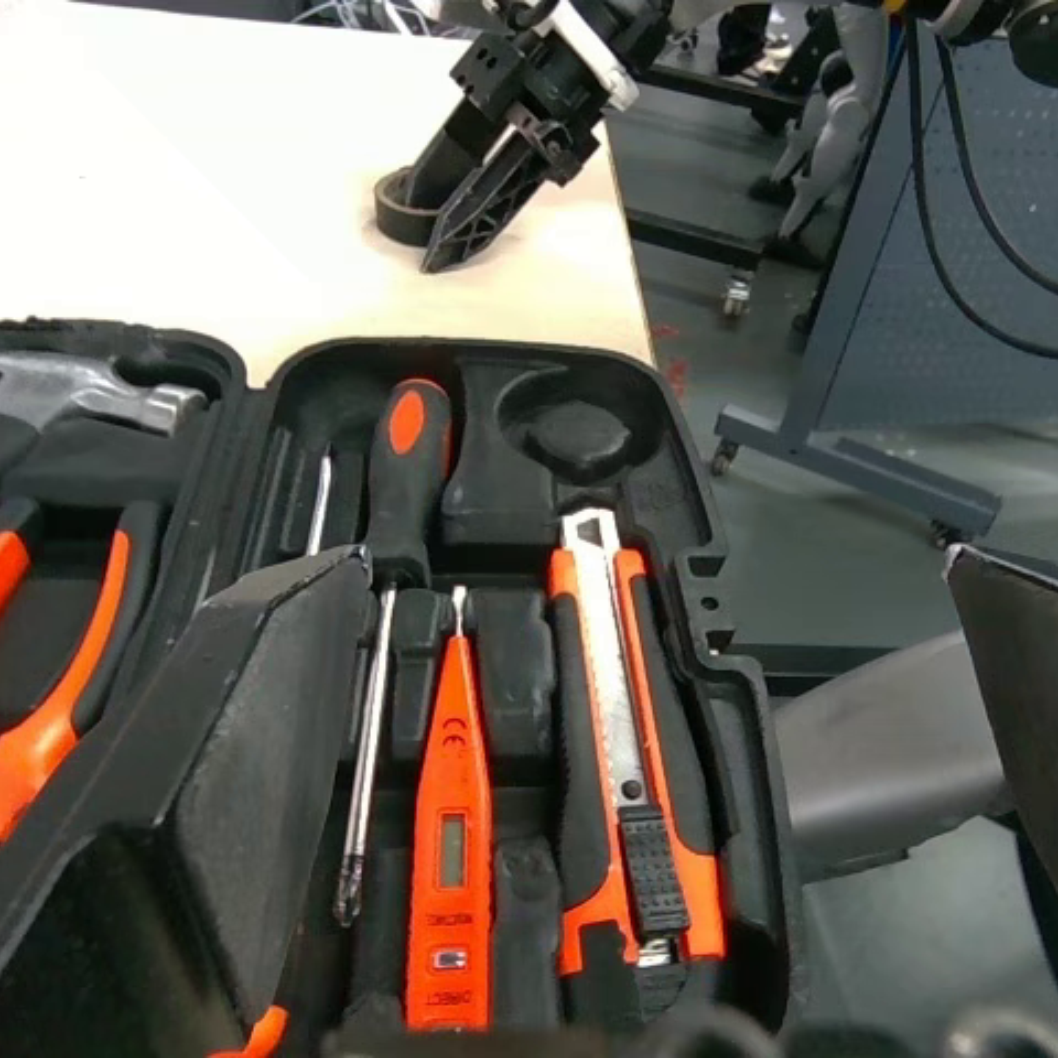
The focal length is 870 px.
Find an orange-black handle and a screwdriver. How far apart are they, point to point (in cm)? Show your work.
Orange-black handle: at (406, 474), depth ≈ 27.4 cm
Screwdriver: at (450, 904), depth ≈ 19.0 cm
Gap across the image ≈ 10.4 cm
Depth gap = 27.4 - 19.0 = 8.4 cm
Straight-line distance = √(gap across the image² + depth gap²) = √(10.4² + 8.4²) = 13.4 cm
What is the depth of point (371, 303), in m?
0.38
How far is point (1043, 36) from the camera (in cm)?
32.0
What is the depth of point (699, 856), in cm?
21.2
